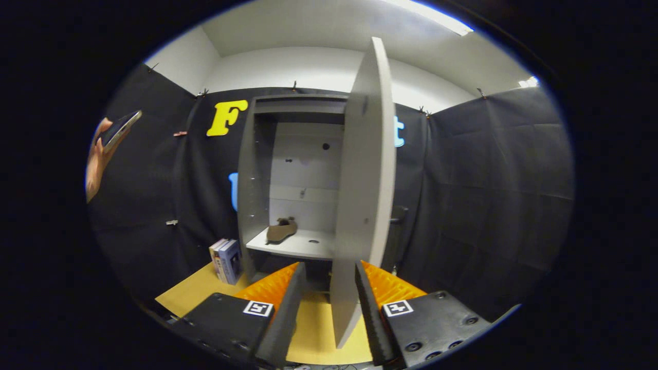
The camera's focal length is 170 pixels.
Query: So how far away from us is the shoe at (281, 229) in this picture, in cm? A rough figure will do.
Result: 63 cm
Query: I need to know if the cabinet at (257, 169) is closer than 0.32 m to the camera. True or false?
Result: False
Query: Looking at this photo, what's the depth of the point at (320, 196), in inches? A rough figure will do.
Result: 32 in
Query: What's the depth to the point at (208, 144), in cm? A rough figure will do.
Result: 87 cm
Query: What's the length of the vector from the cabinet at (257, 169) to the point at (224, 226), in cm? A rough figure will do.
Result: 62 cm
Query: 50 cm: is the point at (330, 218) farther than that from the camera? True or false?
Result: True
